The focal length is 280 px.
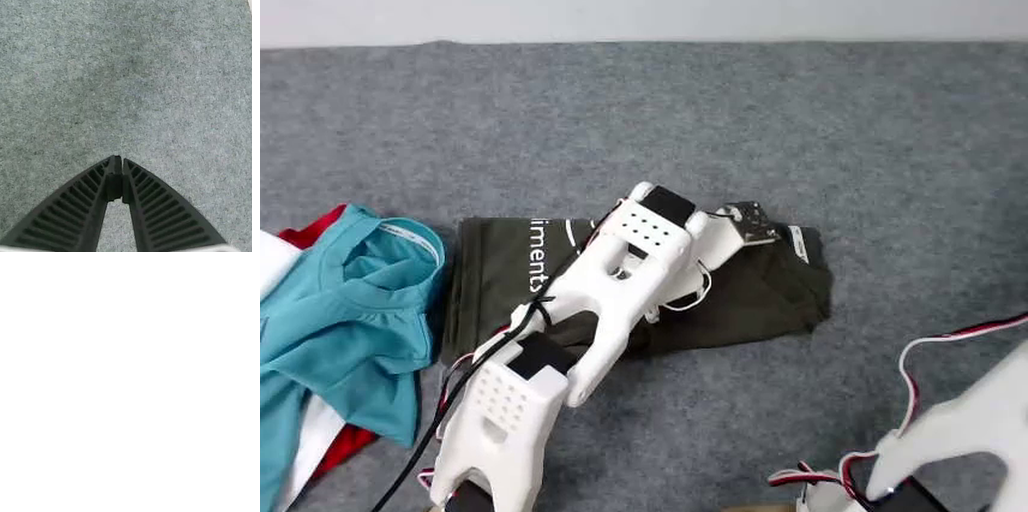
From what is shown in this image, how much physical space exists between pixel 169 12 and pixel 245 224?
0.32 metres

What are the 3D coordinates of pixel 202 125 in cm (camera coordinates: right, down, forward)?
(10.6, 0.0, 38.7)

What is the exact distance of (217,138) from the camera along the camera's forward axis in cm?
39.3

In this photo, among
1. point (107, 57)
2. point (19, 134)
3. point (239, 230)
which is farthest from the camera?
point (239, 230)

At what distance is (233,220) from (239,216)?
0.01m

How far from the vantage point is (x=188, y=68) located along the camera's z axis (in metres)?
0.39

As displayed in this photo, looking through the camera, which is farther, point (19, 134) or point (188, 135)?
point (188, 135)

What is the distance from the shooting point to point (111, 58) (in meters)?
0.35

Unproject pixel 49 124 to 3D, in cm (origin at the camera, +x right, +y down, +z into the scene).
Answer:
(-8.5, -0.1, 32.2)

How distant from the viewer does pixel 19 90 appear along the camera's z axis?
315mm

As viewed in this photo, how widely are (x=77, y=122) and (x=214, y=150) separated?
7.56 inches

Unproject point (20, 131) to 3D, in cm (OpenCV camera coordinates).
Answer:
(-11.3, 0.6, 31.2)

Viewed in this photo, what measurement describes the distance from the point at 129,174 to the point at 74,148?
21.6 centimetres

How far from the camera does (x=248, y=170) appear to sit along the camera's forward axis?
1.328 ft

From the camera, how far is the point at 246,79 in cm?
41.8

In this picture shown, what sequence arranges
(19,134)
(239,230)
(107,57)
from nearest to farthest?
(19,134) < (107,57) < (239,230)

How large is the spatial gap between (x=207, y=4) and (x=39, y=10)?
0.780 ft

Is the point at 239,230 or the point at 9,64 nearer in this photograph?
the point at 9,64

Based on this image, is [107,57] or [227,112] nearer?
[107,57]

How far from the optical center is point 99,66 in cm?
34.7

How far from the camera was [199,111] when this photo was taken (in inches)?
15.23

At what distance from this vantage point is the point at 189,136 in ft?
1.24

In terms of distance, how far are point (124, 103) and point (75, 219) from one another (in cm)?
26.6
